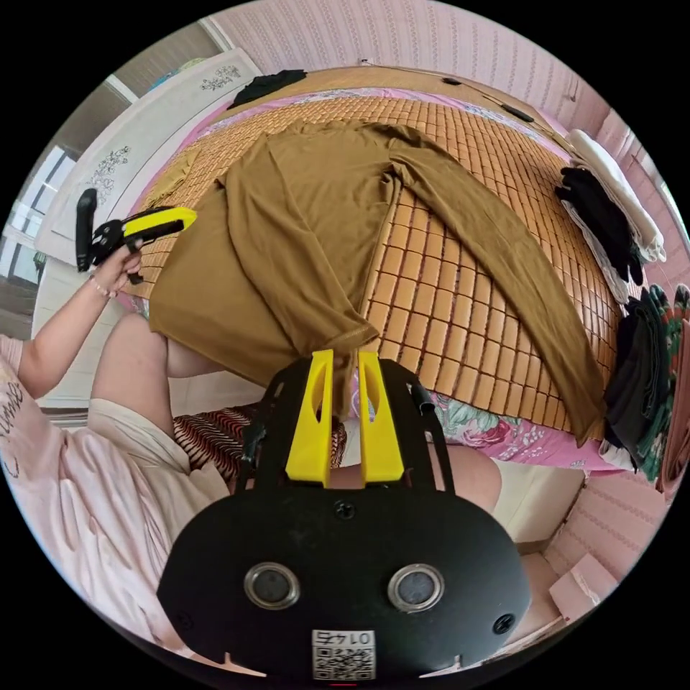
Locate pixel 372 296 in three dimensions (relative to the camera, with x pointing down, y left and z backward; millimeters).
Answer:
(-69, -32, -240)

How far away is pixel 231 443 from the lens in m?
0.334

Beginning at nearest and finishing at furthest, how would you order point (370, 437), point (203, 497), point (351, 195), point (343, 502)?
point (343, 502), point (370, 437), point (203, 497), point (351, 195)

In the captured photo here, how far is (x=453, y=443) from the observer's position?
0.235m

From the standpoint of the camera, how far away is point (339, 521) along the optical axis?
41mm

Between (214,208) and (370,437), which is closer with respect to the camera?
(370,437)

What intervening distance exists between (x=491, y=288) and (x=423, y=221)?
0.433 feet

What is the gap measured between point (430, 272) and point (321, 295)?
0.464ft

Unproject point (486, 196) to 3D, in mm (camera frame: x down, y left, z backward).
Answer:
(-263, -238, -227)

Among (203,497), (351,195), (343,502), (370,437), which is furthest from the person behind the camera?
(351,195)

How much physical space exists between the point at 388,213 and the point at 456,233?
100 millimetres

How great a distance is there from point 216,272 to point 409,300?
0.310 m

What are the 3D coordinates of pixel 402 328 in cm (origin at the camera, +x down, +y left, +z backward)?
(-2.8, -6.5, -23.0)

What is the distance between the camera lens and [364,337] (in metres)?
0.226

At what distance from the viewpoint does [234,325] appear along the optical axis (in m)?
0.274

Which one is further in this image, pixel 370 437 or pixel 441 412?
pixel 441 412

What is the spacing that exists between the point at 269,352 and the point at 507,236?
0.396 m

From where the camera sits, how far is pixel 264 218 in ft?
0.922

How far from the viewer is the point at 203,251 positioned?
11.76 inches

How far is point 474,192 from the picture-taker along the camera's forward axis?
232 millimetres

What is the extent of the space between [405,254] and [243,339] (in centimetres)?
25.5

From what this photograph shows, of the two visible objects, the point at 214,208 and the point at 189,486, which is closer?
the point at 189,486

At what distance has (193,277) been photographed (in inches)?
11.61
